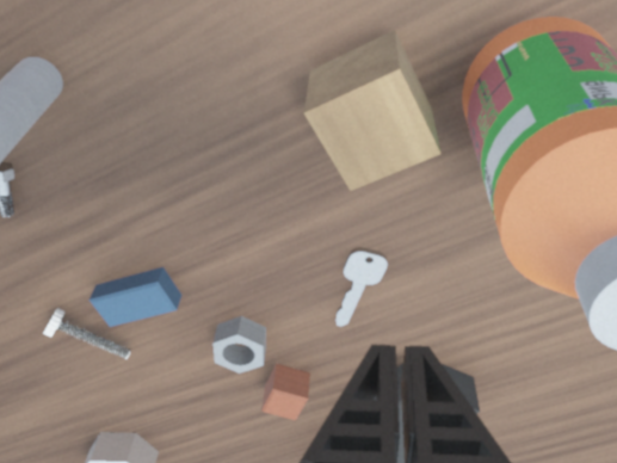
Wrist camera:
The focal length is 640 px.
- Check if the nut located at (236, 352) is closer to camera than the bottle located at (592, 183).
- no
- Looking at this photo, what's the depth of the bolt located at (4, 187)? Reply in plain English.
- The depth is 28.8 cm.
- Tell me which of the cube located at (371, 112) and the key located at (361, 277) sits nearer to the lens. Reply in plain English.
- The closer one is the cube.
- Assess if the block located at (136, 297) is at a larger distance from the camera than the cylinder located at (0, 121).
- yes
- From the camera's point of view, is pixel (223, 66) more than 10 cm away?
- yes
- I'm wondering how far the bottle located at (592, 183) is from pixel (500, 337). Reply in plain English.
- Estimated: 18.8 cm.
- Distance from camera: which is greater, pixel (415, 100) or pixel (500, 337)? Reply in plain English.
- Pixel (500, 337).
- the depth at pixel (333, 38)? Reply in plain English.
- I'd say 24.4 cm.
